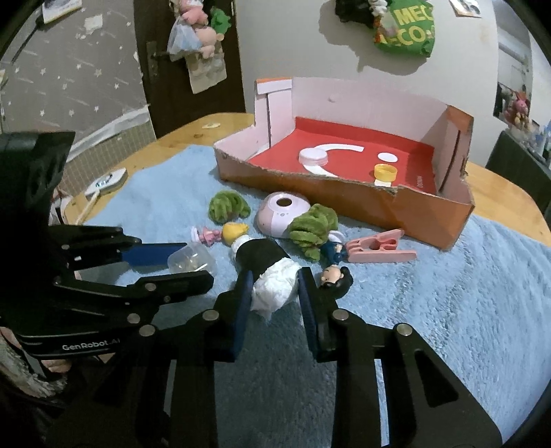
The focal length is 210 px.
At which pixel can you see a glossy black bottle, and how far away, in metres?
(263, 257), 0.134 metres

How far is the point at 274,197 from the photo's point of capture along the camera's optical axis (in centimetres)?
19.1

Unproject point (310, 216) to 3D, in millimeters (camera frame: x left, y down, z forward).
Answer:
(-27, -3, 156)

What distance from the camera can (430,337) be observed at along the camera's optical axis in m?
0.10

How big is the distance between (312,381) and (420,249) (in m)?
0.14

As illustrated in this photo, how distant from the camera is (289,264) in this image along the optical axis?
0.406 ft

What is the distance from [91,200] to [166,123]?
959 millimetres

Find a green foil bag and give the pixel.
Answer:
(406, 31)

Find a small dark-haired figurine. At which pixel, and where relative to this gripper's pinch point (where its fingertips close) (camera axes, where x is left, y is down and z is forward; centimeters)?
[334,275], offset (-3.9, 0.0, 0.5)

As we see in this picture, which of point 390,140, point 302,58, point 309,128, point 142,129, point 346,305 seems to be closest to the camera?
point 346,305

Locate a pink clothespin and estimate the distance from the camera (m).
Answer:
[377, 248], 0.158 m

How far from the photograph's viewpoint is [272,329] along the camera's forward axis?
12.5cm

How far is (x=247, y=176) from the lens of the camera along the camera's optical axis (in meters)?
0.23

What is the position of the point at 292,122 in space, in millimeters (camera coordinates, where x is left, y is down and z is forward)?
(-36, -185, 375)

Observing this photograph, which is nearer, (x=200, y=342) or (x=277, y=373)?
(x=200, y=342)

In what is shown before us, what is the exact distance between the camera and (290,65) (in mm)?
1147

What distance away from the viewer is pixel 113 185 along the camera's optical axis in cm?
29.6

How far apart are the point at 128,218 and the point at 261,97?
9.83 inches

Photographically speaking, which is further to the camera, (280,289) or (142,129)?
(142,129)

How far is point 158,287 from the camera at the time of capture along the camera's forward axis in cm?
10.9

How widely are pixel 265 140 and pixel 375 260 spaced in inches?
10.02
